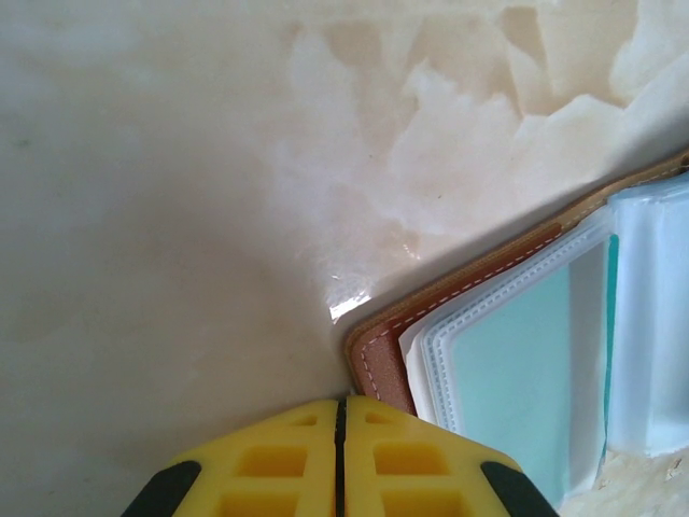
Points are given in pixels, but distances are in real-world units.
What is the direct line distance between the point at [363, 254] and the point at [256, 112]?
Answer: 3.3 cm
Tell me the distance from the camera to the point at [564, 106].
Answer: 9.2 cm
Need the closer of the point at [562, 196] and the point at [127, 487] to the camera.
Answer: The point at [127, 487]
the depth at the point at [363, 254]?
Answer: 8.2 cm
I want to know how far the point at [256, 112] is from the camera.
Answer: 6.5 cm
How much distance separates the camera from the point at [283, 280]?
Answer: 7.6 cm
Looking at this photo, what's the depth of the point at [586, 281]?
Answer: 10.1 cm
How far do you reckon the point at [562, 196] is from the point at [283, 280]?
Answer: 7.2 cm
